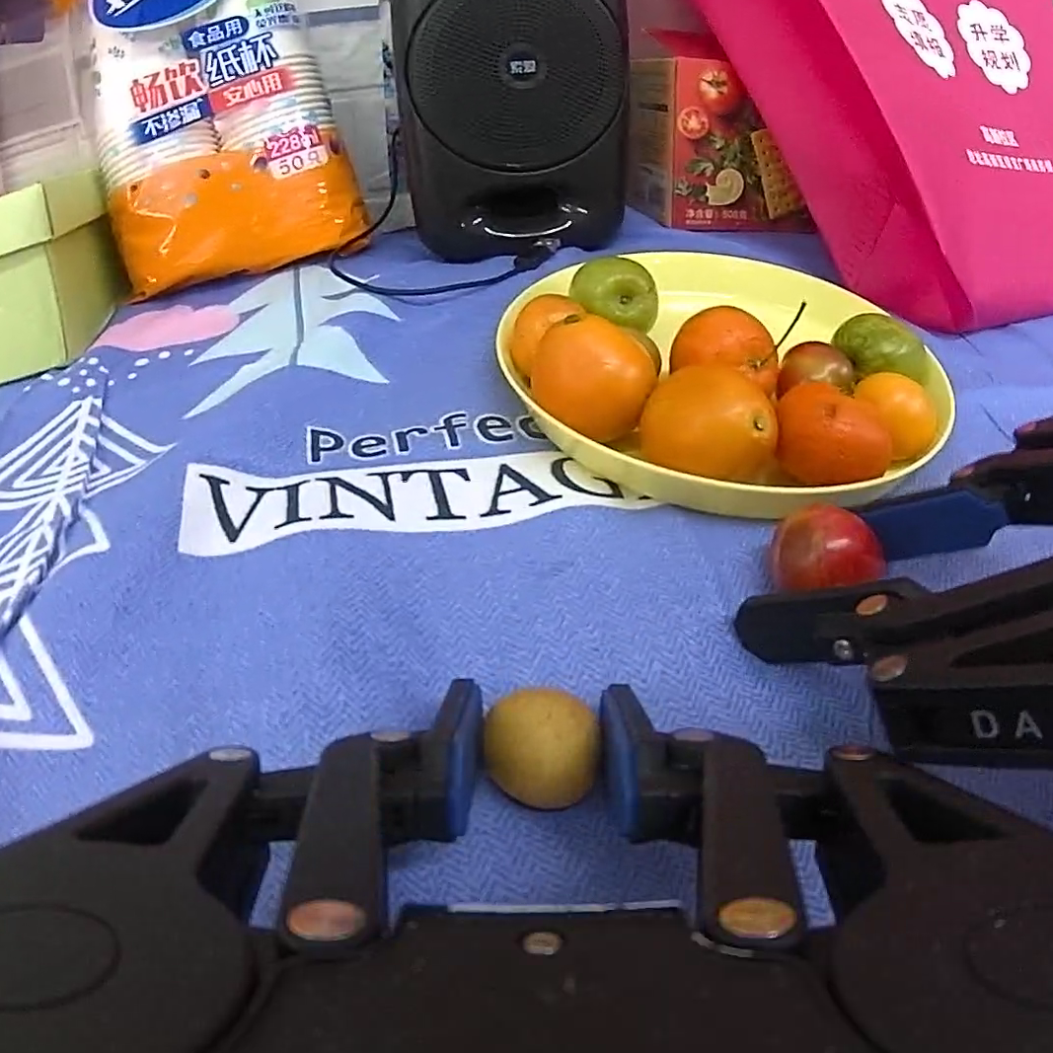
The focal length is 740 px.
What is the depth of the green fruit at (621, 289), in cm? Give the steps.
Physical size ≈ 3.4 cm
Edge pixels: (577, 270), (657, 306)
Size in pixels = √((657 - 577)² + (306 - 270)²) = 88 px
Depth = focal length · physical size / size in pixels = 740 · 3.4 / 88 = 28.6 cm
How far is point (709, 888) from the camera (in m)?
0.07
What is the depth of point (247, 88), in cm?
31.8
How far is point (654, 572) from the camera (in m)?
0.19
